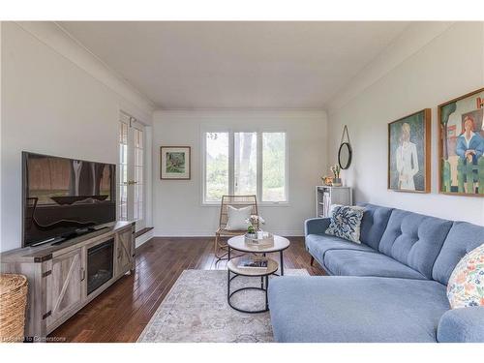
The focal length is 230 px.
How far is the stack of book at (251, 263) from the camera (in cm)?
212.3
